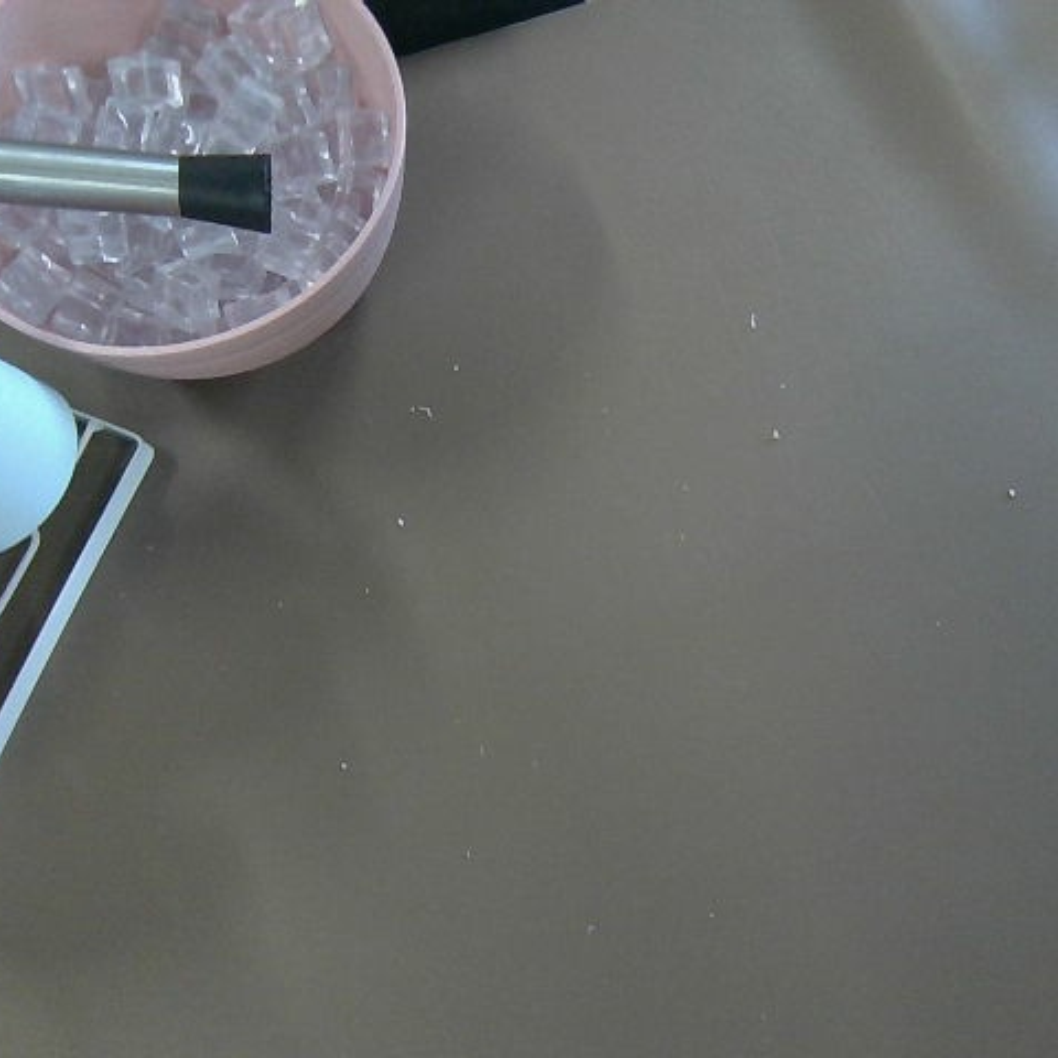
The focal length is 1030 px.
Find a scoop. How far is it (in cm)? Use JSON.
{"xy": [221, 188], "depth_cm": 41.2}
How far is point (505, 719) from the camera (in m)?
0.448
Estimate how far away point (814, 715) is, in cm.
45.2
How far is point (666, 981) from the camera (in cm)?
42.2
